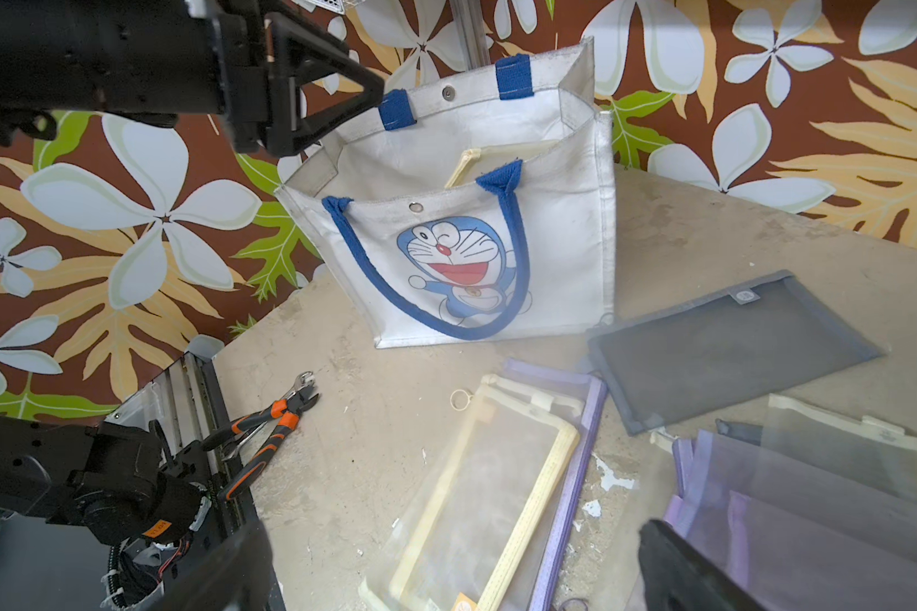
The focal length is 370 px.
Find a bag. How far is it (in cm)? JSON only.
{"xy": [485, 259], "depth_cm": 37.7}
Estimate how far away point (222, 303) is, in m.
0.661
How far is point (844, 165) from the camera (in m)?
0.408
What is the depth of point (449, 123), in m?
0.446
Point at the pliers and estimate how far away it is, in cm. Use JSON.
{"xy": [297, 402], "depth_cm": 50.3}
